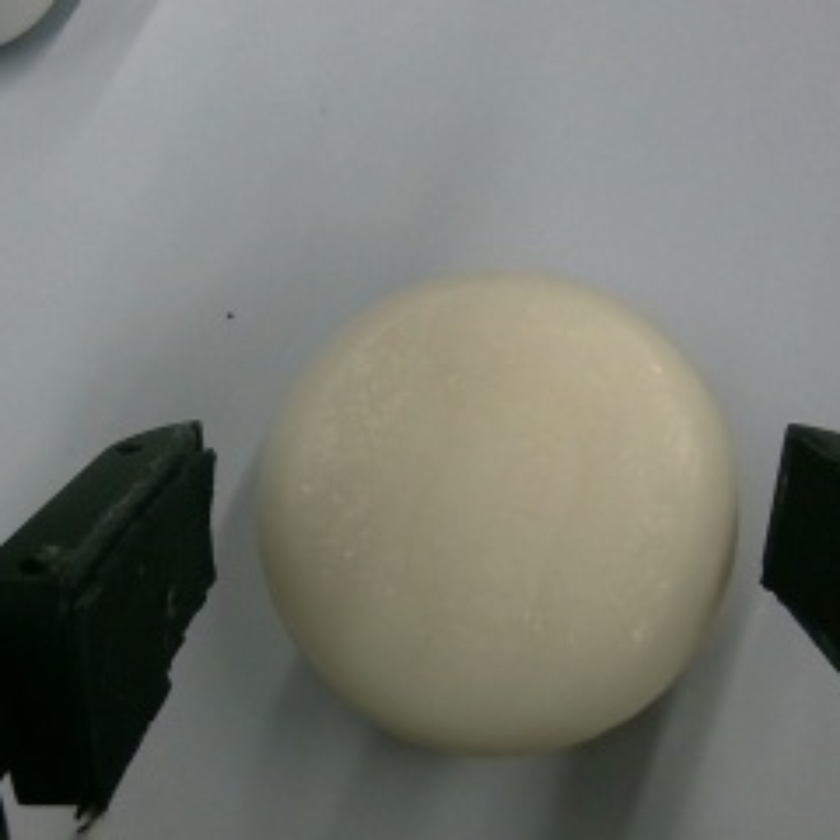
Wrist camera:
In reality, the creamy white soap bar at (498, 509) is 6.1 centimetres wide.
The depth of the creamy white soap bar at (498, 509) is 9.5 centimetres.
